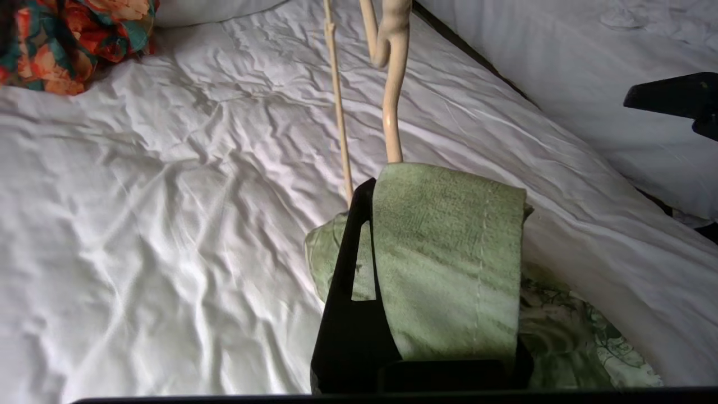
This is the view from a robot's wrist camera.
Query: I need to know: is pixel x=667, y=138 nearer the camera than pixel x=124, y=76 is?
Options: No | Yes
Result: No
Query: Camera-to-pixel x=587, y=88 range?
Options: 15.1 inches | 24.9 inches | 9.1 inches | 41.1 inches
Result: 41.1 inches
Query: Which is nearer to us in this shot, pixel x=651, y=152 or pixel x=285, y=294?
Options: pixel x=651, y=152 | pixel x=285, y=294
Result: pixel x=285, y=294
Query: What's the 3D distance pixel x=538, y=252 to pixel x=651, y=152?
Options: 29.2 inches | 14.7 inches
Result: 29.2 inches
